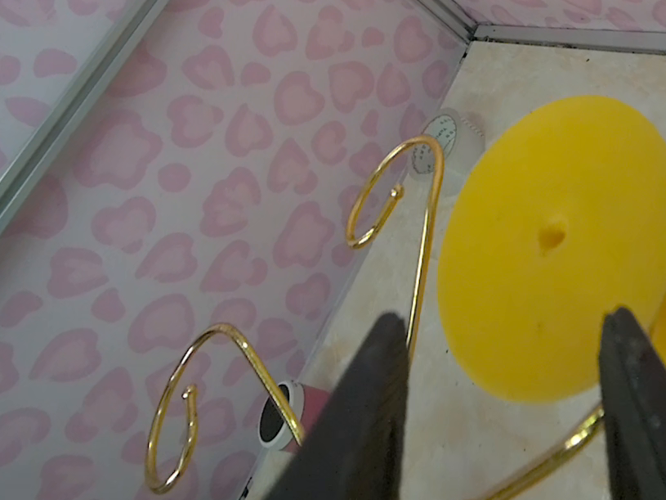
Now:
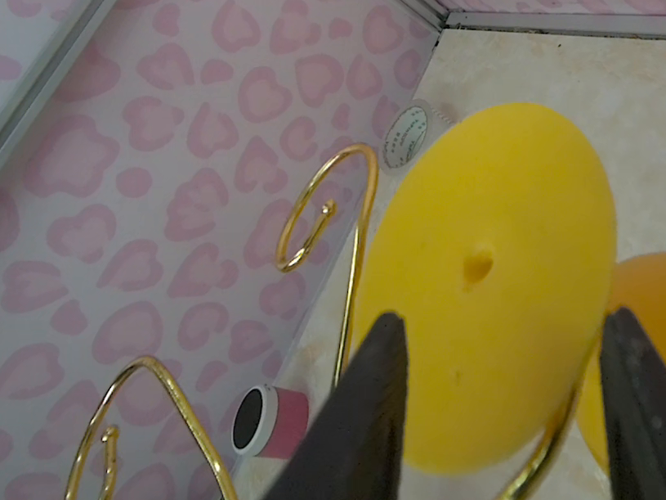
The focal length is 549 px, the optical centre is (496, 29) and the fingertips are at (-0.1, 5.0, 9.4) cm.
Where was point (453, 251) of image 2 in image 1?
[528, 221]
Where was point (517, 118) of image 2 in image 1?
[586, 108]
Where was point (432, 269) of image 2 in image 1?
[507, 237]
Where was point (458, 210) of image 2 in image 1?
[531, 186]
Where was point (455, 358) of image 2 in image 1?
[536, 311]
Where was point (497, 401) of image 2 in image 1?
[574, 348]
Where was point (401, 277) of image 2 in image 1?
[477, 243]
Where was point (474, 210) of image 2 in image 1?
[547, 186]
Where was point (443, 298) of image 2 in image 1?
[519, 261]
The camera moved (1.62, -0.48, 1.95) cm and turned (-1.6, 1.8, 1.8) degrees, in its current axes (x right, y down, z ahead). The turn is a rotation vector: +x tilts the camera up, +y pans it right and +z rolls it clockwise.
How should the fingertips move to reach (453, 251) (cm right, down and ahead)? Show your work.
In image 1: (528, 221)
Lens distortion: small
With the camera's turn undone = (528, 221) rotated by (1.6, -1.8, -1.8) degrees = (516, 203)
Disparity in x = 516 - 453 = 63 px
Pixels from centre = 516 - 496 = 20 px
Depth = (focal length * move right - pixels from centre * move ahead) / disparity = (549 * 1.62 - 20 * 1.95) / 63 = (889.38 - 39) / 63 = 850.38 / 63 = 13.5 cm
Right of the camera ≈ -1.1 cm
Down from the camera ≈ 5.1 cm
From the fingertips = (right, down, depth) - fingertips = (-1.1, 5.1, 13.5) - (-0.1, 5.0, 9.4) = (-1.0, 0.1, 4.1) cm
Would closing now pinch that exact spot? no
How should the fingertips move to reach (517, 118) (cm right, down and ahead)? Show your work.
In image 1: (586, 108)
Lens distortion: small
With the camera's turn undone = (586, 108) rotated by (1.6, -1.8, -1.8) degrees = (570, 90)
Disparity in x = 570 - 517 = 53 px
Pixels from centre = 570 - 496 = 74 px
Depth = (focal length * move right - pixels from centre * move ahead) / disparity = (549 * 1.62 - 74 * 1.95) / 53 = (889.38 - 144.3) / 53 = 745.08 / 53 = 14.1 cm
Right of the camera ≈ 0.5 cm
Down from the camera ≈ 2.1 cm
From the fingertips = (right, down, depth) - fingertips = (0.5, 2.1, 14.1) - (-0.1, 5.0, 9.4) = (0.6, -2.9, 4.7) cm
Would closing now pinch that exact spot? no
